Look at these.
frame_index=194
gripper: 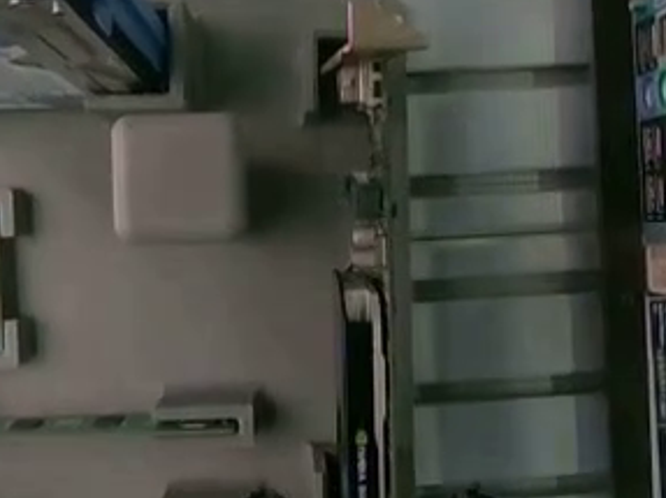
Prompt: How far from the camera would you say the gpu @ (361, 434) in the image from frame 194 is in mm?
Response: 268 millimetres

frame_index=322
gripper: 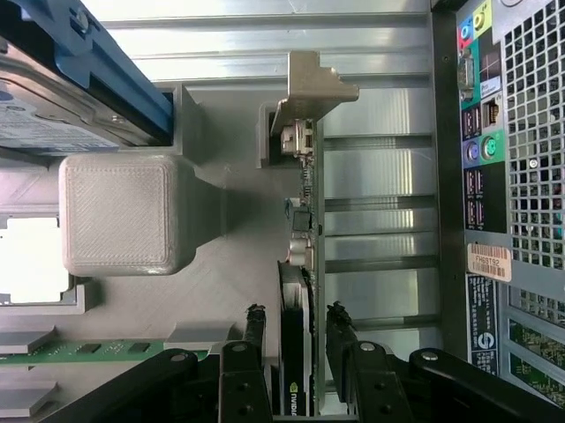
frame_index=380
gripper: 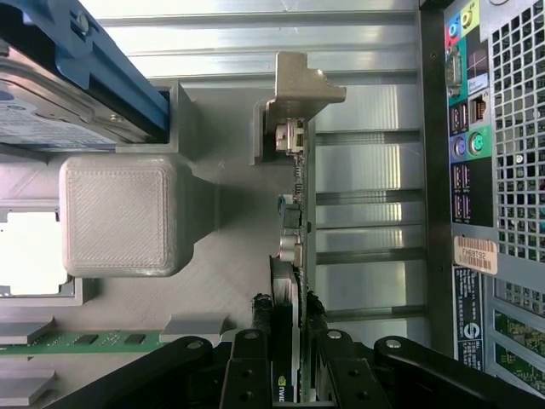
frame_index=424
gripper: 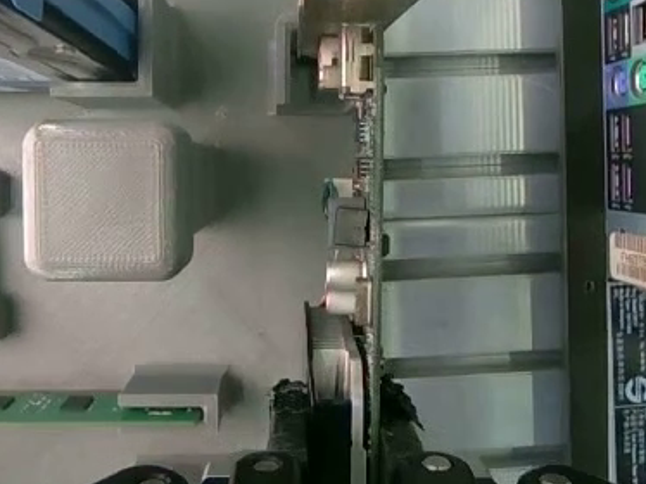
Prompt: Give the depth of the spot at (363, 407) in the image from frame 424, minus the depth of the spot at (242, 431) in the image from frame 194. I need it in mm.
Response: -180 millimetres

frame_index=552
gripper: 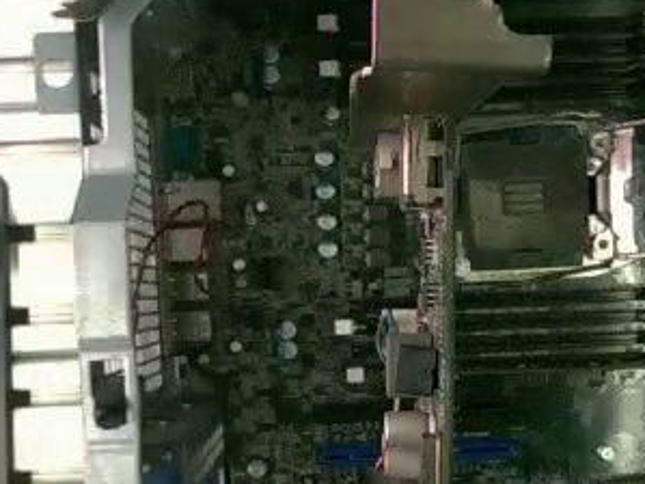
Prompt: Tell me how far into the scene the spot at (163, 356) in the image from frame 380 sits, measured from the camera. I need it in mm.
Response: 92 millimetres

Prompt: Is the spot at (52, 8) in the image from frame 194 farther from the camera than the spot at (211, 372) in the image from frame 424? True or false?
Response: False

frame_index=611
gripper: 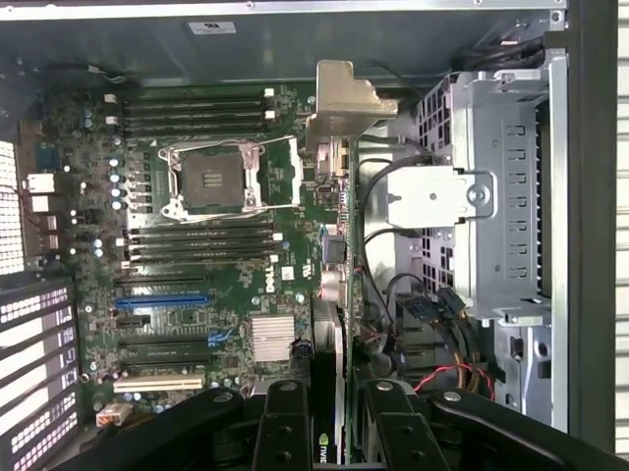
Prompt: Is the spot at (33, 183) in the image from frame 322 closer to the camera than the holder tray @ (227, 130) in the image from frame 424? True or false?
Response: True

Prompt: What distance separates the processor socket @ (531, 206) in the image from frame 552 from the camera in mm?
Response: 393 millimetres

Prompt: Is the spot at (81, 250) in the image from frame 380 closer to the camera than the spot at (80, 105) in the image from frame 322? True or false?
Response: True

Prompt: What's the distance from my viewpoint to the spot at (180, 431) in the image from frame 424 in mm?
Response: 266 millimetres

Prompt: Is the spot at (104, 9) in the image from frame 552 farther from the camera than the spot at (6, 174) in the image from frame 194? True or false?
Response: False

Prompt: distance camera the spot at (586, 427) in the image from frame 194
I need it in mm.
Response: 352 millimetres

